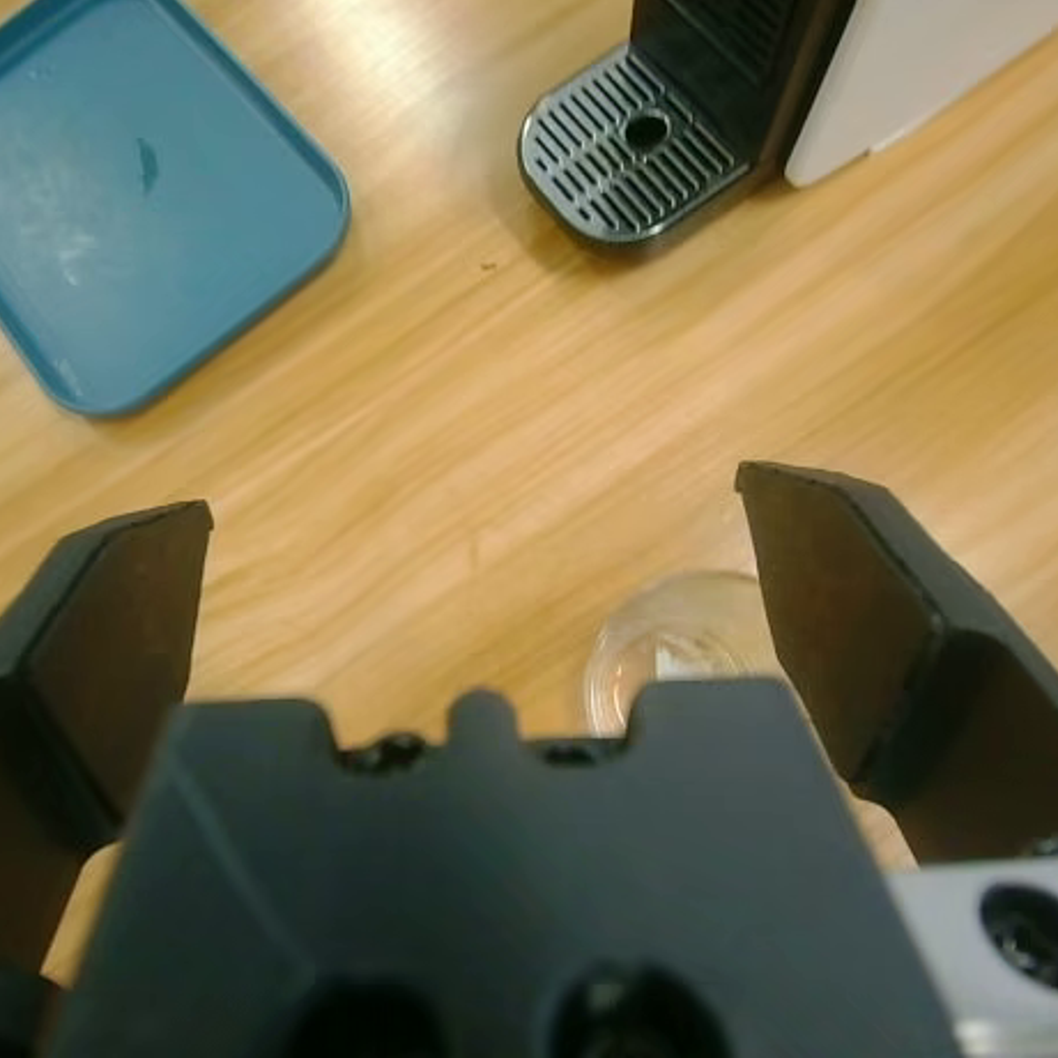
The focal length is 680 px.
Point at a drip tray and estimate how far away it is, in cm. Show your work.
Location: (617, 155)
Edge pixels: (562, 216), (682, 99)
Size in the image = sqrt((682 - 562)^2 + (216 - 99)^2) = 168 px
Real size ≈ 7.4 cm
Depth = focal length * real size / size in the image = 680 * 7.4 / 168 = 30.0 cm
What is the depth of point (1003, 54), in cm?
29.5
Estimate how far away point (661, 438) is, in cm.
29.2
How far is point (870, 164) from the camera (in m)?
0.30
